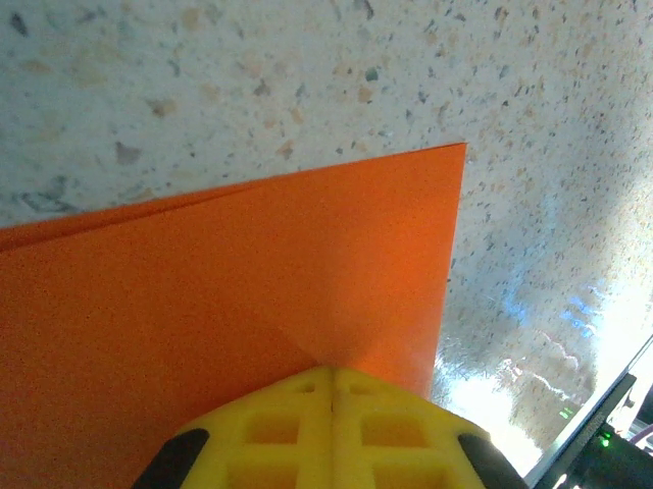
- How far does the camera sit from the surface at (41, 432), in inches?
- 2.2 inches.
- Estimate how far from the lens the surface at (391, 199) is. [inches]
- 3.3 inches.
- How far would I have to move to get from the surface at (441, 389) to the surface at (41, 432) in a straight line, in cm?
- 11.6 centimetres.
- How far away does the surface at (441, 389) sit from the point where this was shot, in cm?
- 13.7 centimetres.
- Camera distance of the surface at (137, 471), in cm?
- 7.0 centimetres.
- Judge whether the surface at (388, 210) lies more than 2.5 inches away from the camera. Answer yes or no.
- Yes.
